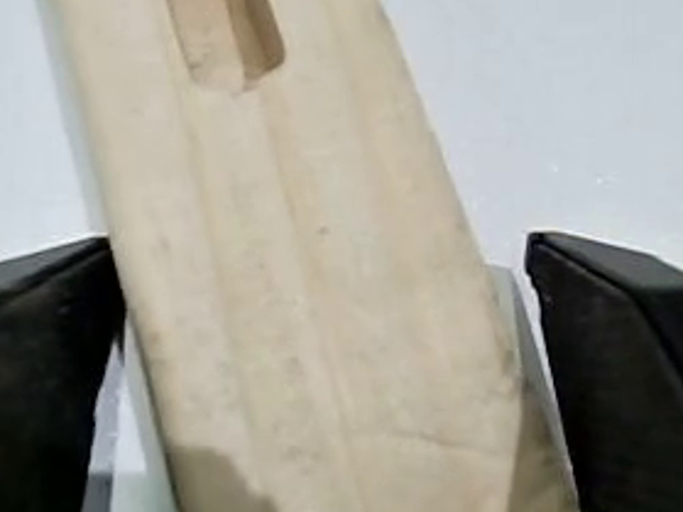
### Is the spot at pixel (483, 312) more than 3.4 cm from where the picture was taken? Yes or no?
yes

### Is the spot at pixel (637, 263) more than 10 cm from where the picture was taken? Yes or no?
no

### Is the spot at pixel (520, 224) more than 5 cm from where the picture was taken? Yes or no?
yes

